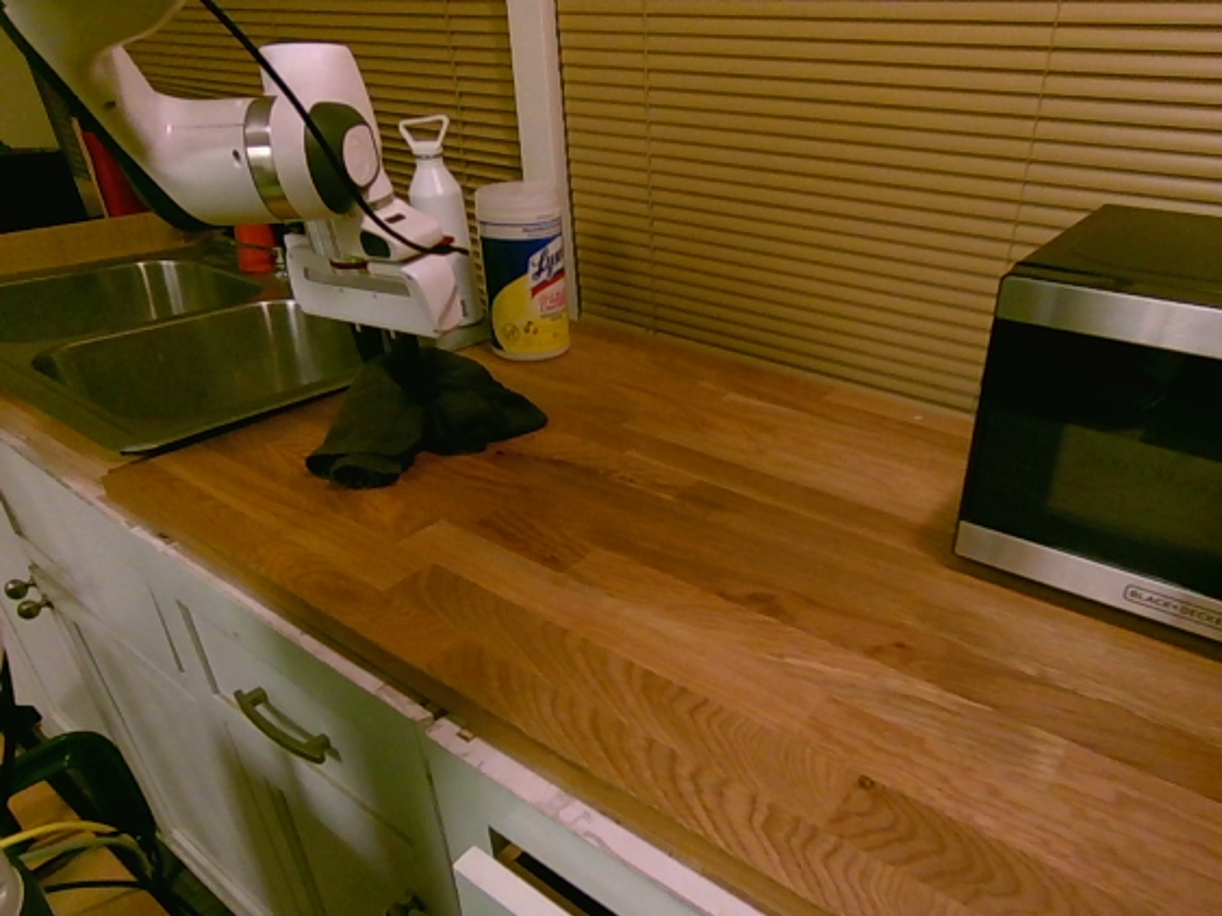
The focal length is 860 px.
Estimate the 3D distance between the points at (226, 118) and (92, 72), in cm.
10.9
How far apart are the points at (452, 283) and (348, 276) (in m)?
0.110
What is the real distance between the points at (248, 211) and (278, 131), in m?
0.073
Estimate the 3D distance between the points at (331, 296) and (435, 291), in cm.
13.8
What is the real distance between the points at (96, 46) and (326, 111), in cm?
16.9
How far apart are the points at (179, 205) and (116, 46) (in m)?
0.166
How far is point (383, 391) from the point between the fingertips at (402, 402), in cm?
2.3
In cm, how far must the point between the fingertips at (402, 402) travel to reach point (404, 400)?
2.3
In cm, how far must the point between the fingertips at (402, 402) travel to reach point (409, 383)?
3.6
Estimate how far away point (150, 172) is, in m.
0.654
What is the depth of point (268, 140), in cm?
65.5
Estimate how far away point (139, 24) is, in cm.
49.8
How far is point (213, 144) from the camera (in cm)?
65.5
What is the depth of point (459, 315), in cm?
83.2
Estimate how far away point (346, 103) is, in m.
0.701
